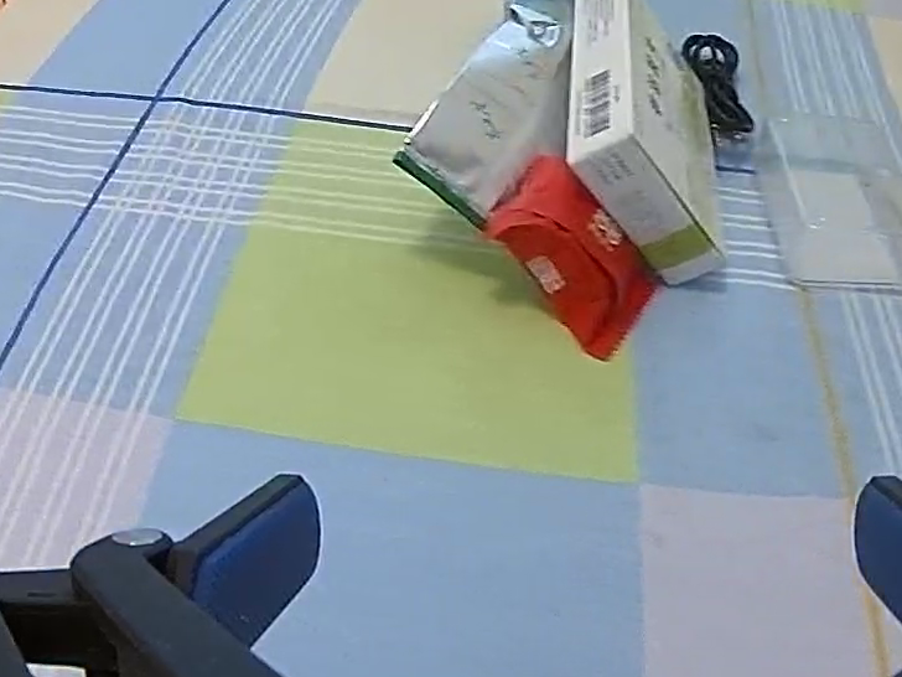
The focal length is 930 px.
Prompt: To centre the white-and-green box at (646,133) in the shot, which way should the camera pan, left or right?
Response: right

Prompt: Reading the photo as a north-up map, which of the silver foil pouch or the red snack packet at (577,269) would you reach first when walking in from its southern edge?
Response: the red snack packet

